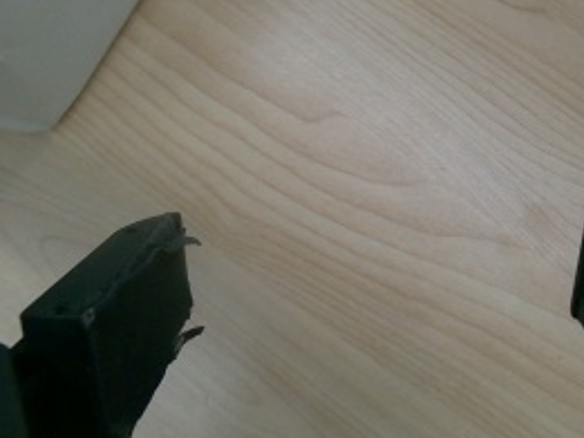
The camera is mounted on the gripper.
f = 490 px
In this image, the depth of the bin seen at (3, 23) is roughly 0.17 metres.
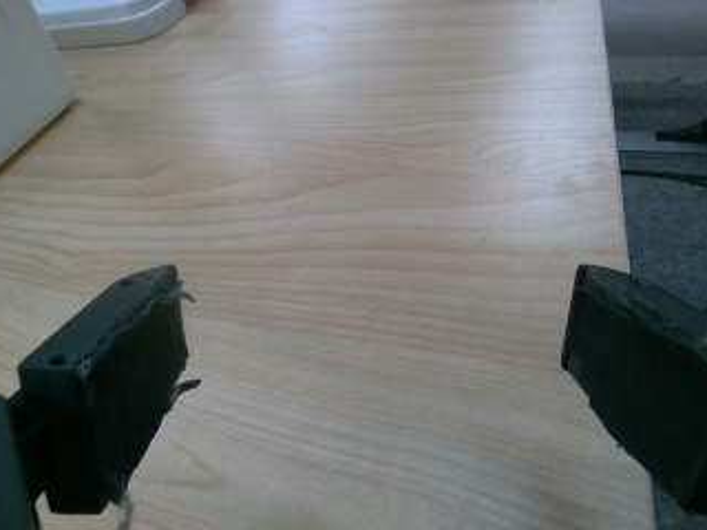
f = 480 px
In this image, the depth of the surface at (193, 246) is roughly 0.19 metres.
